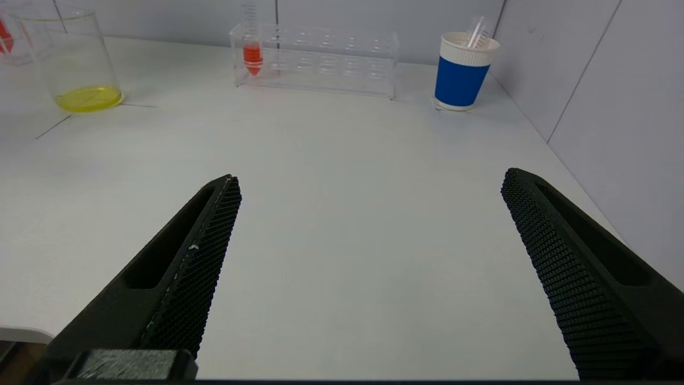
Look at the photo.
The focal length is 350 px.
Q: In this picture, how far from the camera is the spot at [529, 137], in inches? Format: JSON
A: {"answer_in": 18.1}
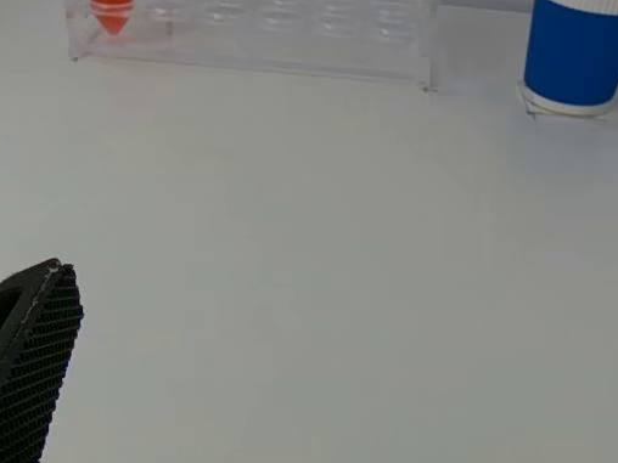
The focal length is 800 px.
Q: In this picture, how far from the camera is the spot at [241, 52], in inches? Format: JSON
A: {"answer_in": 21.2}
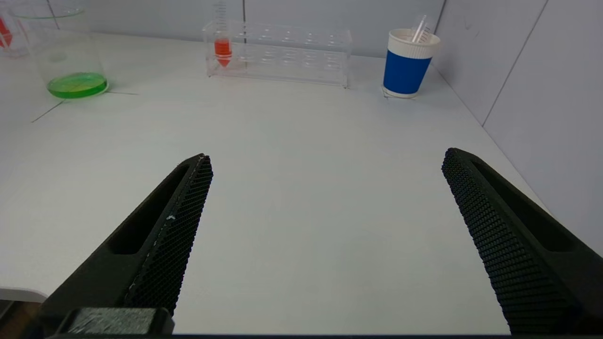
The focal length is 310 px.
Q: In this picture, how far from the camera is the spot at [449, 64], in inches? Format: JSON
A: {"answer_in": 22.4}
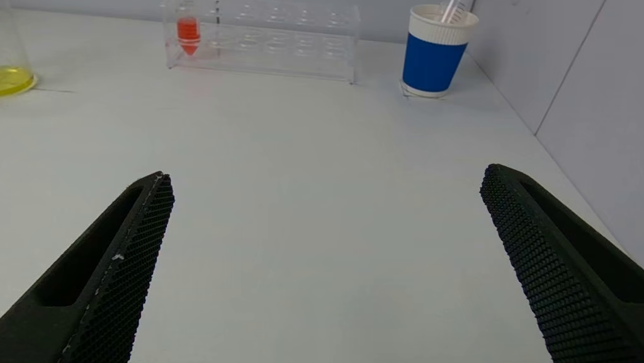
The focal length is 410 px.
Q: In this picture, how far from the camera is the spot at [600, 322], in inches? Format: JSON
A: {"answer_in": 3.0}
